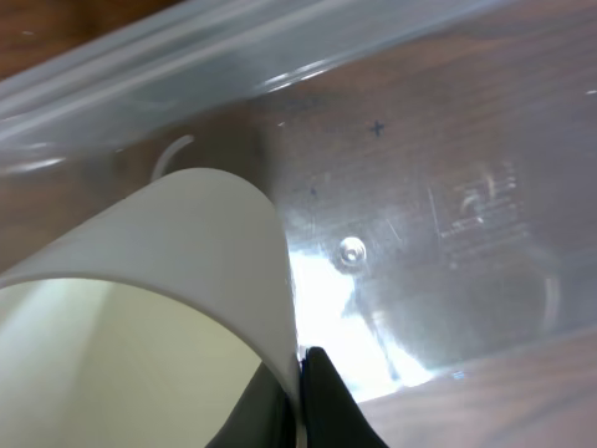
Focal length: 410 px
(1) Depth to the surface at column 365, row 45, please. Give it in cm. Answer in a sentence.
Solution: The depth of the surface at column 365, row 45 is 15.6 cm.
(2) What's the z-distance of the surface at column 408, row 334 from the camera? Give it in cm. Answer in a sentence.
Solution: Relative to the camera, the surface at column 408, row 334 sits at a depth of 19.7 cm.
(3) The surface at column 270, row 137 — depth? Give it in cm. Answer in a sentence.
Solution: The depth of the surface at column 270, row 137 is 16.6 cm.
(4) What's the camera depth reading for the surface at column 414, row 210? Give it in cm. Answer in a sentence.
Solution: The surface at column 414, row 210 has a depth from the camera of 17.7 cm.
